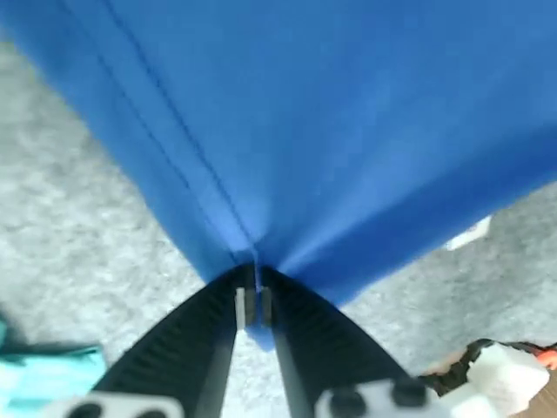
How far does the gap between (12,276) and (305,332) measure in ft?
0.286

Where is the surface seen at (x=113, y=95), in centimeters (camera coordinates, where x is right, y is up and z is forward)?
(-3.6, 2.6, 8.8)

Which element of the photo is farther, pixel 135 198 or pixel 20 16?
pixel 135 198

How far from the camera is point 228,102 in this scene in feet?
0.306

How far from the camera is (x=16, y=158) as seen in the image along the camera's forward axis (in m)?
0.093

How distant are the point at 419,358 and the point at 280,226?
140 millimetres

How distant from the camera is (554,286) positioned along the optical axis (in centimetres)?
20.4

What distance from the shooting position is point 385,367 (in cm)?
8.5

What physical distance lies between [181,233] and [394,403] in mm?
71

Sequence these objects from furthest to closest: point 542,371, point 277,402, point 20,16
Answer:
point 542,371, point 277,402, point 20,16

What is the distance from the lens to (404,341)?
7.78 inches

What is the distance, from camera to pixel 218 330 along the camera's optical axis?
0.101 meters

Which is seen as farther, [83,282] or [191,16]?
[83,282]

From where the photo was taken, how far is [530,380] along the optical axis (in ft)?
0.761

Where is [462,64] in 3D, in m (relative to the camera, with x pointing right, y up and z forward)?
(0.051, 0.040, 0.109)

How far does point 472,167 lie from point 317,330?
0.073 m

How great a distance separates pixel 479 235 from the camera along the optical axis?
160 millimetres

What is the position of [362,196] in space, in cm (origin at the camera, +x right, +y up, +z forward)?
(2.6, 0.4, 12.2)

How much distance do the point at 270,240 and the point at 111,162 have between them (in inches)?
1.99

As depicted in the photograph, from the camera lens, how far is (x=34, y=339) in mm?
134

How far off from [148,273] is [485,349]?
0.648ft

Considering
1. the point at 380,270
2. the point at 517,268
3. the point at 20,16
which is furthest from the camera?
the point at 517,268

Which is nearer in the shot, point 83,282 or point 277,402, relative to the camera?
point 83,282
